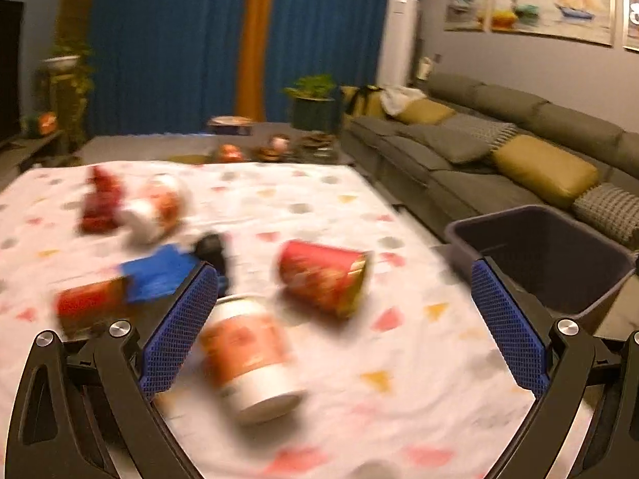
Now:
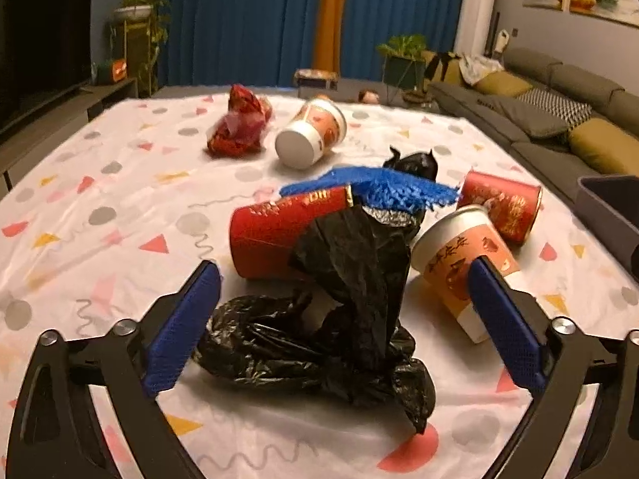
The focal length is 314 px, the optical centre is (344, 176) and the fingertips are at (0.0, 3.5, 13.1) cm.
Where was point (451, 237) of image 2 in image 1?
[207, 327]
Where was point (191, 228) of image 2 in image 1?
[48, 302]
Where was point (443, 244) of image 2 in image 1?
[203, 331]
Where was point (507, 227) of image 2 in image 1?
[319, 302]
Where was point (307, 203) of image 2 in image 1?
[92, 295]
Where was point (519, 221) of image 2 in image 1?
[333, 294]
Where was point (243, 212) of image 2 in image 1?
[60, 295]
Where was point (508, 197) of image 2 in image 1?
[320, 270]
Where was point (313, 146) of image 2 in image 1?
[151, 222]
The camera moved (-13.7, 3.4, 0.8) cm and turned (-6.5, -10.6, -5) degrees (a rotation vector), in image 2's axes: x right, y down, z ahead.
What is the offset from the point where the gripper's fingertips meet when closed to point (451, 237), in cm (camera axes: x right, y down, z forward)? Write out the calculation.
In image 1: (207, 327)
Lens distortion: too large to triangulate
Depth by eye: about 20.0 cm
Right of the camera: about 7.2 cm
Down from the camera: about 4.1 cm
Offset = (right, down, depth) - fingertips = (7.2, 4.1, 20.0) - (0.0, 3.5, 13.1) = (7.2, 0.6, 6.9) cm
Would closing now pinch that exact spot? no
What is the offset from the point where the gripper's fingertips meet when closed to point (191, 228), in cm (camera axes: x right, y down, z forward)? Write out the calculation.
In image 1: (48, 302)
Lens distortion: too large to triangulate
Depth by eye: about 25.3 cm
Right of the camera: about -13.7 cm
Down from the camera: about 4.6 cm
Offset = (right, down, depth) - fingertips = (-13.7, 4.6, 25.3) - (0.0, 3.5, 13.1) = (-13.7, 1.1, 12.2) cm
Would closing now pinch that exact spot? no
